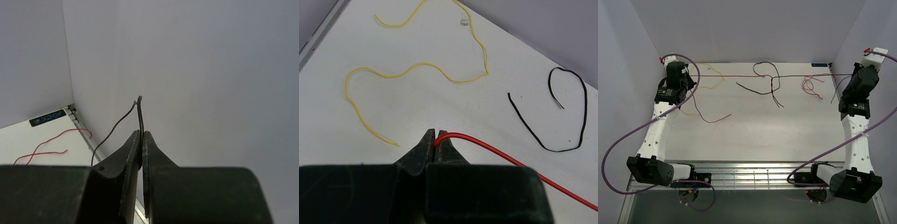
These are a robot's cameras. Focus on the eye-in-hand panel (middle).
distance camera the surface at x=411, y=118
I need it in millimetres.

432 millimetres

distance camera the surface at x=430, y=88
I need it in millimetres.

456 millimetres

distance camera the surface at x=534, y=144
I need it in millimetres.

516 millimetres

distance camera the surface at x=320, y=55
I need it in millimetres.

398 millimetres

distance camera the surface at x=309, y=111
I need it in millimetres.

376 millimetres

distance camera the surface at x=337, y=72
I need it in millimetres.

402 millimetres

